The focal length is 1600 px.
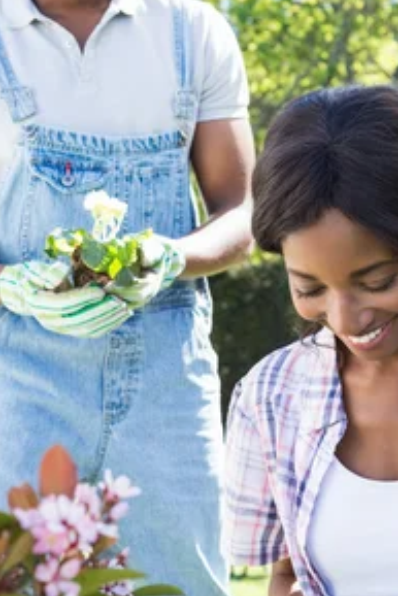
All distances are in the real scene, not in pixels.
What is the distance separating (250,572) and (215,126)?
234 inches

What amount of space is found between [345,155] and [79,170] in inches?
43.8

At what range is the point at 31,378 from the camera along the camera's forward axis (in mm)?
2866

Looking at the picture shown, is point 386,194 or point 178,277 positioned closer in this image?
point 386,194

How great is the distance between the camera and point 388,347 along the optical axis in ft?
6.31

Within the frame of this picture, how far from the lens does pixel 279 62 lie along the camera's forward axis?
13.7 m

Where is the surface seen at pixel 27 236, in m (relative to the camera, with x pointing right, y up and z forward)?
(-0.31, 0.11, 2.94)

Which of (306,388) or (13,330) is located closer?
(306,388)

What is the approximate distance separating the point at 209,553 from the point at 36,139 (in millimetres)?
827

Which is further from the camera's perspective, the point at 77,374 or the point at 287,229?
the point at 77,374

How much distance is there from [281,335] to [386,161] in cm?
1023

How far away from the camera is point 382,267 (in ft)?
6.09

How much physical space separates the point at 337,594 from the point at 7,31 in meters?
1.40

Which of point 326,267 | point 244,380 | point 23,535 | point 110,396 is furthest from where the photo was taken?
point 110,396

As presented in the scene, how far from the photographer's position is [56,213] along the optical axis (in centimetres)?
291

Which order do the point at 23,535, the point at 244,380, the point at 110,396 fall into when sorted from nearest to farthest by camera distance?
the point at 23,535
the point at 244,380
the point at 110,396

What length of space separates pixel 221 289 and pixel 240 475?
387 inches

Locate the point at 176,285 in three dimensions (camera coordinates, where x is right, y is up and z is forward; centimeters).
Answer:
(-4, 2, 296)

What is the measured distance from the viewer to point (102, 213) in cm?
276

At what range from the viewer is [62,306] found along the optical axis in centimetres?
267

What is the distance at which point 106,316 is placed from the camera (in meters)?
2.70

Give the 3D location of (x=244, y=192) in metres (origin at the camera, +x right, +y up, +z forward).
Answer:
(0.09, 0.20, 3.06)

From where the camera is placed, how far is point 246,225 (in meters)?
2.97
